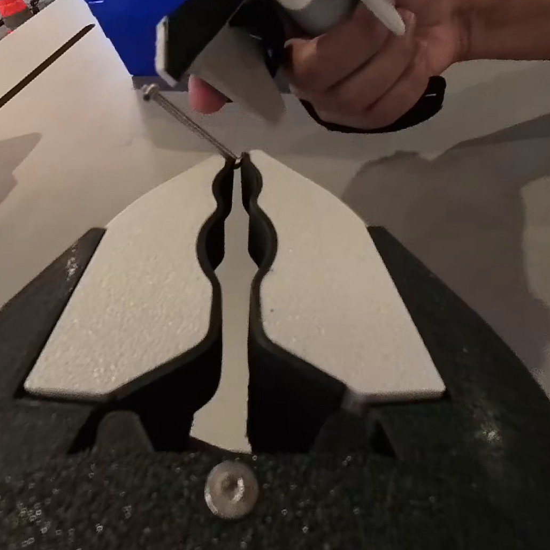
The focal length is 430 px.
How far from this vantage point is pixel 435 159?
0.310m

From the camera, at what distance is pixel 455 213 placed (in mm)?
282

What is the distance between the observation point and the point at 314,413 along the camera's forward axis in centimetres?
7.5

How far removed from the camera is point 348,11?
0.599 feet

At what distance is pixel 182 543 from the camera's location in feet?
0.167

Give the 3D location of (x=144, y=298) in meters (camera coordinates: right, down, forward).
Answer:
(-0.024, 0.003, 0.078)

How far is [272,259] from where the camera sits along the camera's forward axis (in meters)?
0.088

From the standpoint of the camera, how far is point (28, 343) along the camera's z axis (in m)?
0.070

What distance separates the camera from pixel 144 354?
0.071m

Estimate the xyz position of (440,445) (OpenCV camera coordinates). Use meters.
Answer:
(0.021, 0.021, 0.065)

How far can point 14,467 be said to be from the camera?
0.058 meters
